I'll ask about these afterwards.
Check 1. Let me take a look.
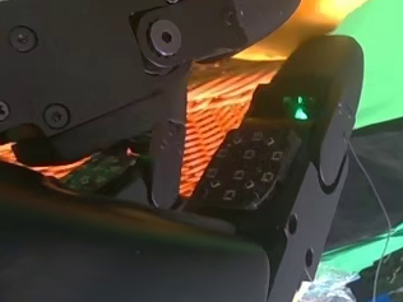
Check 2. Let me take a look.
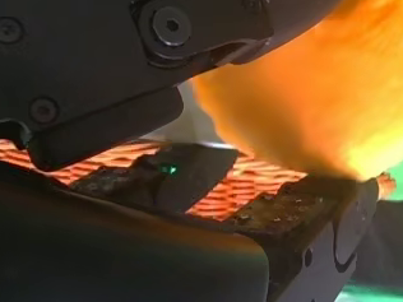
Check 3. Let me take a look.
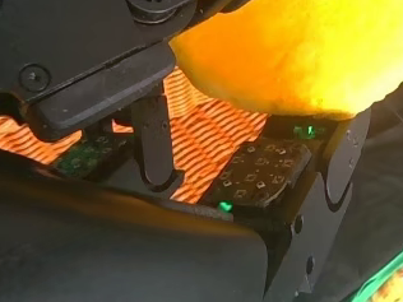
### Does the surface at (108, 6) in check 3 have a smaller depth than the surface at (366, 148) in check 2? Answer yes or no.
yes

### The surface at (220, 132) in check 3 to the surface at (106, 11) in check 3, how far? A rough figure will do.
around 35 centimeters

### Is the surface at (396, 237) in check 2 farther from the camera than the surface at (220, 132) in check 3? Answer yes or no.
yes

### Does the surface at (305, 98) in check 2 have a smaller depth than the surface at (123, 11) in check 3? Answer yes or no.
no

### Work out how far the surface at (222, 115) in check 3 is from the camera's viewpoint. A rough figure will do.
around 43 centimeters

